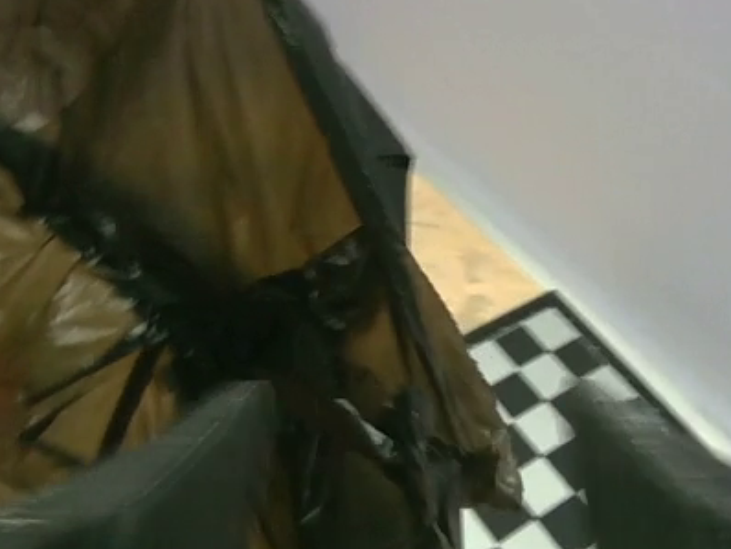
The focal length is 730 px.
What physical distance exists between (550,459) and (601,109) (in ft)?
0.945

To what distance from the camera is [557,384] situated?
0.581m

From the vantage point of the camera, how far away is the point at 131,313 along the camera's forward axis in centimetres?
22.5

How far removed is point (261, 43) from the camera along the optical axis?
0.184 metres

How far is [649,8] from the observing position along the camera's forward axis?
1.703ft

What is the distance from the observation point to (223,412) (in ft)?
0.403

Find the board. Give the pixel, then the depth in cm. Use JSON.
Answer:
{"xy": [551, 408], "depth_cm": 56.6}

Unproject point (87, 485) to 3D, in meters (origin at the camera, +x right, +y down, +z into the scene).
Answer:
(-0.035, 0.027, 0.092)

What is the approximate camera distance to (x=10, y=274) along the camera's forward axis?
22.3 centimetres

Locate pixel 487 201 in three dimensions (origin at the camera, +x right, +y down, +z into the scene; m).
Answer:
(0.127, -0.076, 0.747)

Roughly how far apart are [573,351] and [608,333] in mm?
64

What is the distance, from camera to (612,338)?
64.4 cm

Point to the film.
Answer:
[184, 224]

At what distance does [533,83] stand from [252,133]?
1.645 feet

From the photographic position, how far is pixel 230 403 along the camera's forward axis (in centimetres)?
12.8

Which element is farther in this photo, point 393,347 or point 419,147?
point 419,147

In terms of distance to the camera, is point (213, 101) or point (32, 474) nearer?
point (213, 101)

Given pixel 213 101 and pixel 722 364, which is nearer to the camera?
pixel 213 101

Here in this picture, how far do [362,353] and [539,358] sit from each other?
442mm
